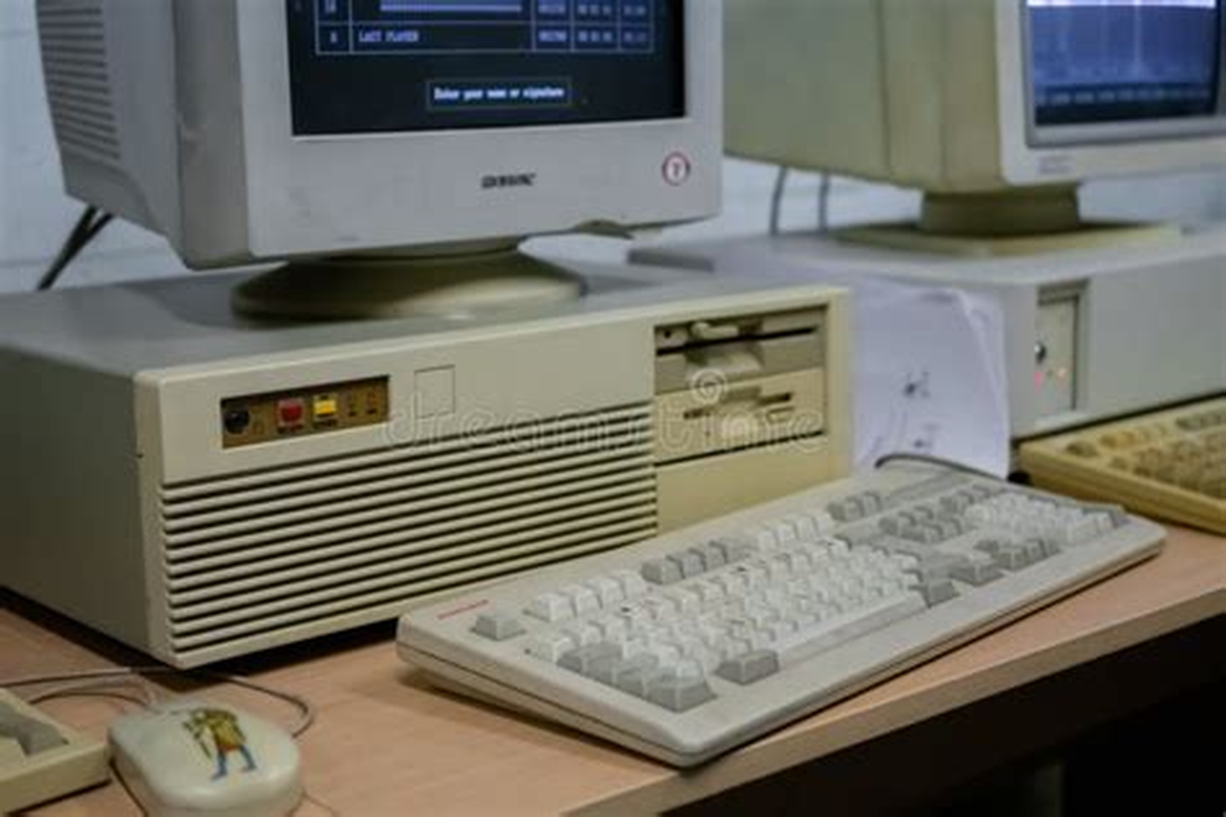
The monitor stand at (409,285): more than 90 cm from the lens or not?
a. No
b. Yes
b.
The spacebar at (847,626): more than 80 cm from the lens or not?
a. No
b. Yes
b.
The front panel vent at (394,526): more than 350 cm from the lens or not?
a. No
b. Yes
a.
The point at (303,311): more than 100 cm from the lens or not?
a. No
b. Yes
b.
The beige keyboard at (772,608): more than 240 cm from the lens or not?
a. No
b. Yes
a.
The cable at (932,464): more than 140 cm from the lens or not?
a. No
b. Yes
b.
